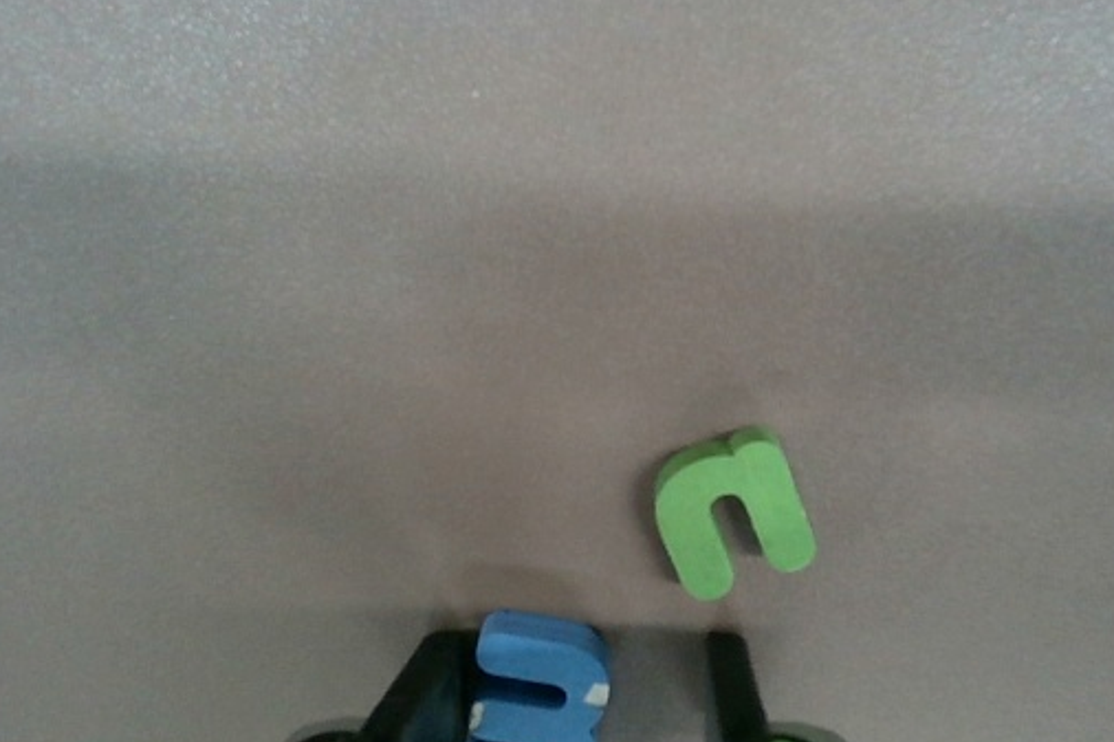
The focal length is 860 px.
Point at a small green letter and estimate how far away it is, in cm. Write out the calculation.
Position in the image: (747, 467)
Edges: (661, 537), (796, 490)
Apparent span = sqrt((796 - 661)**2 + (537 - 490)**2) = 143 px
Actual span ~ 2.3 cm
Depth = focal length * actual span / apparent span = 860 * 2.3 / 143 = 13.8 cm
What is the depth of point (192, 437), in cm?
14.2
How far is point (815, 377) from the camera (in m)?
0.139
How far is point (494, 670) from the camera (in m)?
0.146
